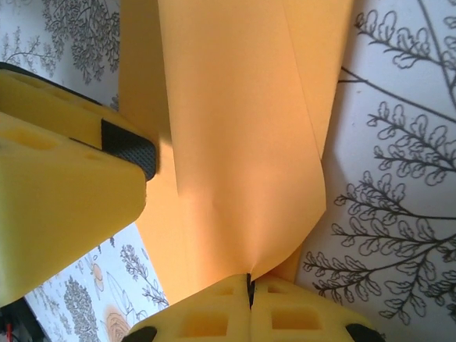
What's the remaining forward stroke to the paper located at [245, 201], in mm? Approximately 8 mm.
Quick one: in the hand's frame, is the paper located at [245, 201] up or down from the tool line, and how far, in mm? Up 27 mm.
